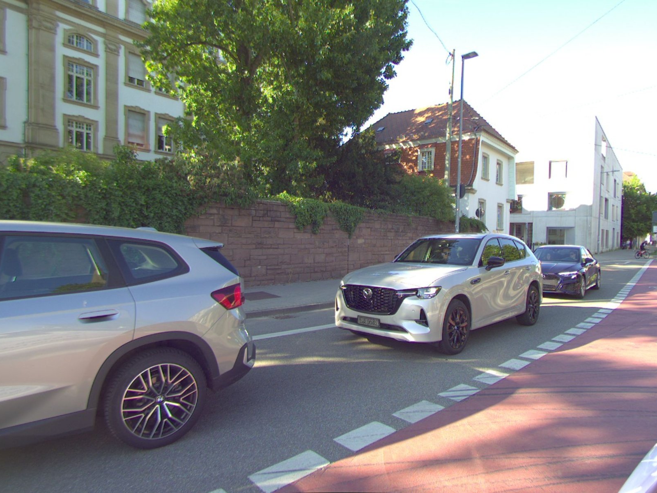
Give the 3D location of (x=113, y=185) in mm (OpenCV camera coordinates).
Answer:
(-4703, -1287, 9107)

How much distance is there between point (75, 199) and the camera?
880 centimetres

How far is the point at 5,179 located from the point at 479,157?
927 inches

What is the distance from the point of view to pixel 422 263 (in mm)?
6159

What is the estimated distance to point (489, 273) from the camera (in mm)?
6203

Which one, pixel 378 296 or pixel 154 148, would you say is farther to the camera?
pixel 154 148

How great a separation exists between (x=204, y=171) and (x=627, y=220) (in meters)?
74.4

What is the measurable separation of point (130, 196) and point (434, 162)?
852 inches

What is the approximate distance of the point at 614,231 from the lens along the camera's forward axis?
173ft

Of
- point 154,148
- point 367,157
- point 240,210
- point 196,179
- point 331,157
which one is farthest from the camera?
point 154,148

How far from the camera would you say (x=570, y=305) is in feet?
30.9

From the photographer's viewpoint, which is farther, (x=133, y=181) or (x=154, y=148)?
(x=154, y=148)

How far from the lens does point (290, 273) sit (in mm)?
12552

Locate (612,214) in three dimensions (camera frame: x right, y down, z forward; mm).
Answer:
(36124, -3960, 50685)

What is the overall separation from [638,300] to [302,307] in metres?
8.47

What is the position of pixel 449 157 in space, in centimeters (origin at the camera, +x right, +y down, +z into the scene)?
(700, -496, 2339)

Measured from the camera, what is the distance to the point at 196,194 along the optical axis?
1022cm

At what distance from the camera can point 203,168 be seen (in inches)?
433

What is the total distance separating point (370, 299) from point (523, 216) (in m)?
44.4

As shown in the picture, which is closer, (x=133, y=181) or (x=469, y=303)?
(x=469, y=303)

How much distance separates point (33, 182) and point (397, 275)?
759 centimetres

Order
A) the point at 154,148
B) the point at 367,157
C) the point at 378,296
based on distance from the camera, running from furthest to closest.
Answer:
1. the point at 154,148
2. the point at 367,157
3. the point at 378,296

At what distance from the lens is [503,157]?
97.7ft
